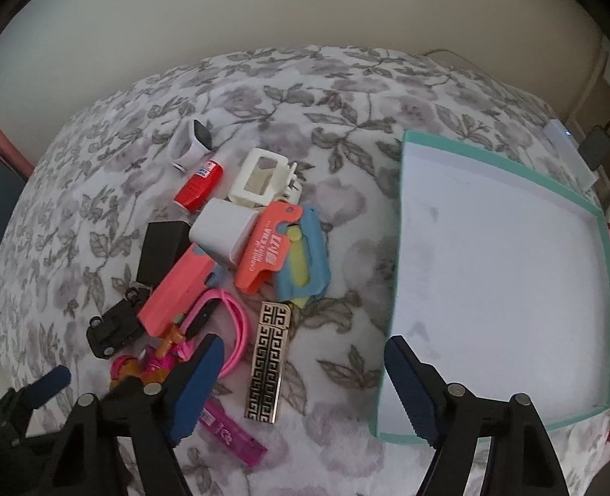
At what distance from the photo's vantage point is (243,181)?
19.0 centimetres

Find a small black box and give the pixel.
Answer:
(596, 146)

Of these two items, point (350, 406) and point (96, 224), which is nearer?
point (350, 406)

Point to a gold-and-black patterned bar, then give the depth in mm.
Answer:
[268, 362], 148 mm

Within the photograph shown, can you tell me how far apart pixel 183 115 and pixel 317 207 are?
0.825ft

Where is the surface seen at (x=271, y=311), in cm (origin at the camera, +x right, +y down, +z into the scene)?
(-2.2, 4.1, 16.1)

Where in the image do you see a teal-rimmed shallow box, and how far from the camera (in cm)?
(501, 266), 16.6 cm

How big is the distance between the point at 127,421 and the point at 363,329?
14.8cm

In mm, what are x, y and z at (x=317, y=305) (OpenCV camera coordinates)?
(9, 40, 175)

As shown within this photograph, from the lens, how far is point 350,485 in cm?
11.6

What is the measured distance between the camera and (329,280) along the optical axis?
0.552 ft

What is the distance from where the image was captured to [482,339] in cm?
14.6

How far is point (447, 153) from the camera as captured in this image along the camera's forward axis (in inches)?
7.78

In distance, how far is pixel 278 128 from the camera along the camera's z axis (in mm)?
237

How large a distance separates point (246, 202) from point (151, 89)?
0.426m

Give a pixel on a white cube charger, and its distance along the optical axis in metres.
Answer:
[225,231], 0.176 metres

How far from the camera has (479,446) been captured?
113mm

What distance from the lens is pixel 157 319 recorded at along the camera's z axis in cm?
14.3

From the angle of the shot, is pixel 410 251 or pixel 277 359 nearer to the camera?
pixel 277 359

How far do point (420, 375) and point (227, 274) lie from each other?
15.5 cm

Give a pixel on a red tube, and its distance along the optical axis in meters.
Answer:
(200, 183), 0.211 meters

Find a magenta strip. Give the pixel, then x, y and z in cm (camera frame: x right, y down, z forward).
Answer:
(231, 430), at (-4.9, 12.1, 13.4)

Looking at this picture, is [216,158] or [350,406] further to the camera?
[216,158]
